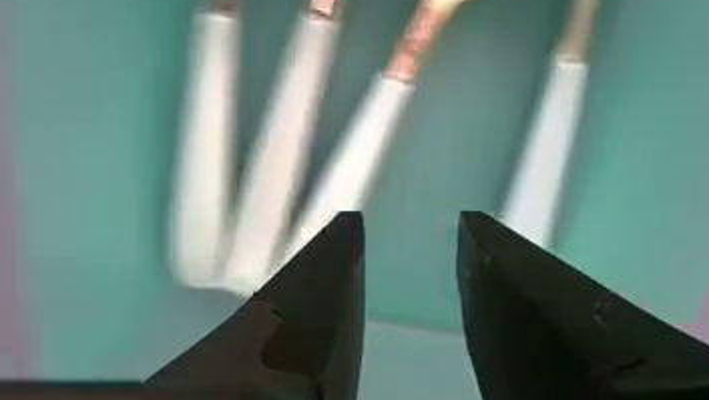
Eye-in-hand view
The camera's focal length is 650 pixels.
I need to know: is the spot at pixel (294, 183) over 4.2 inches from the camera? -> Yes.
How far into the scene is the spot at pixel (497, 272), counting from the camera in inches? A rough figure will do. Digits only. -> 3
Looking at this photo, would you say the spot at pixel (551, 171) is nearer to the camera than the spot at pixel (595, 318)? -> No.
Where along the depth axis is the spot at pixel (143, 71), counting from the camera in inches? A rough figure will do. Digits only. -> 7
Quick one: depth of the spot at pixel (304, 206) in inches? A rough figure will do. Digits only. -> 7
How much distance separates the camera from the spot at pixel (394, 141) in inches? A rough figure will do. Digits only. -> 7
